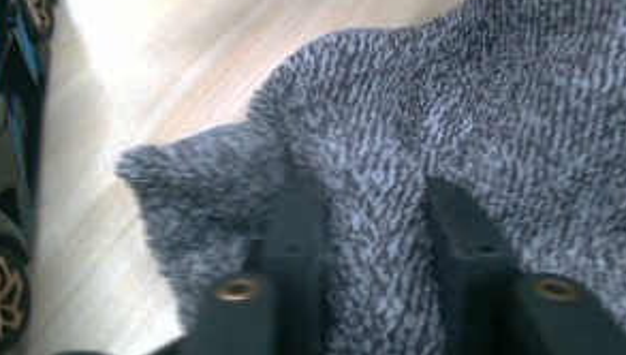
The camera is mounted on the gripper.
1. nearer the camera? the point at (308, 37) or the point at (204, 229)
the point at (204, 229)
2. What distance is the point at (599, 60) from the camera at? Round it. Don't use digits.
ten centimetres
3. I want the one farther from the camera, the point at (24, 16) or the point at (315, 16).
the point at (315, 16)
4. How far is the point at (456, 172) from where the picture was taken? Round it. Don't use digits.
ten centimetres
